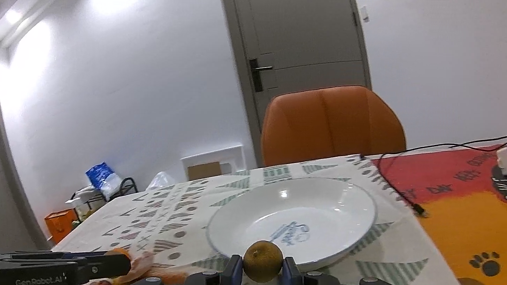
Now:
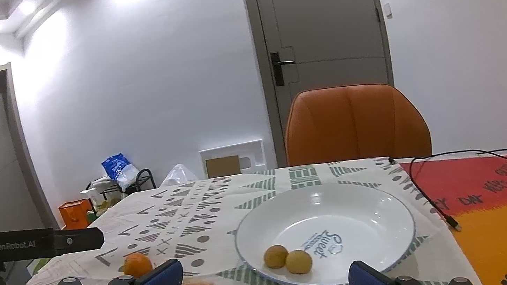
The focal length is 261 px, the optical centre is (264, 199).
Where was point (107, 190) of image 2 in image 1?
[91, 199]
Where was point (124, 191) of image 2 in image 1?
[109, 200]
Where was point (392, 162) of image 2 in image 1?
[362, 158]
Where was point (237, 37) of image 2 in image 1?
[217, 44]
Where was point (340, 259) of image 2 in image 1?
[306, 246]
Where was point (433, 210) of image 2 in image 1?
[398, 198]
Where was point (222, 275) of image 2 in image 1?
[196, 265]
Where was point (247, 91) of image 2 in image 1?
[227, 98]
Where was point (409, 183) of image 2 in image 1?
[377, 175]
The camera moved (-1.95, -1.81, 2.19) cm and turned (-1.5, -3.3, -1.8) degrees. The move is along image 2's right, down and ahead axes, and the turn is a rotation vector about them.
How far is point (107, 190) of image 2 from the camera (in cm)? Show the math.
Same point in image 1: (91, 199)
Lens distortion: too large to triangulate
Depth by eye ~ 189.8 cm
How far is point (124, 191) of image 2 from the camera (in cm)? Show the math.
Same point in image 1: (109, 200)
Lens distortion: too large to triangulate
Depth by eye ~ 182.2 cm
